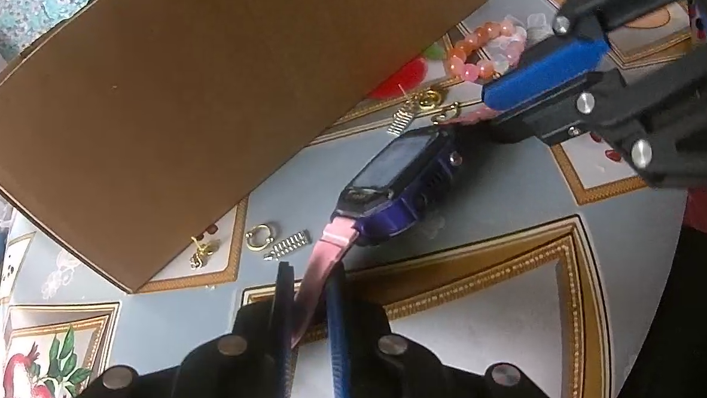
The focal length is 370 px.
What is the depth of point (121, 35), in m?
0.10
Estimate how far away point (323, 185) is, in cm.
16.1
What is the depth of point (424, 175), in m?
0.12
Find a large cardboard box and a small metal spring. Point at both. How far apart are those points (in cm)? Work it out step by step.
Large cardboard box: at (245, 39), depth ≈ 13.5 cm
Small metal spring: at (295, 242), depth ≈ 14.7 cm
Difference in the image plane ≈ 8.2 cm
Depth difference = 14.7 − 13.5 = 1.2 cm
Straight-line distance = √(difference in the image plane² + depth difference²) = √(8.2² + 1.2²) = 8.3 cm
